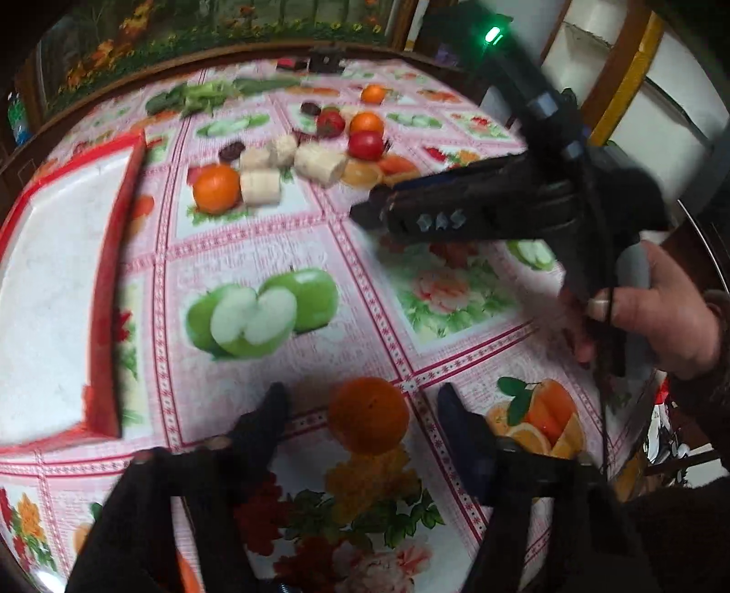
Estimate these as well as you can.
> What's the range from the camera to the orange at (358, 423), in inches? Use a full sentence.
The camera is separated from the orange at (358, 423) by 4.2 in.
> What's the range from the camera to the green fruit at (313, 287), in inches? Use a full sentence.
The camera is separated from the green fruit at (313, 287) by 6.2 in.
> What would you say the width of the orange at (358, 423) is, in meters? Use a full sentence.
The real-world width of the orange at (358, 423) is close to 0.034 m.
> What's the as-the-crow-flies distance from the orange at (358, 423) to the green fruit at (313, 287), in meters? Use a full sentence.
The green fruit at (313, 287) lies at a distance from the orange at (358, 423) of about 0.082 m.
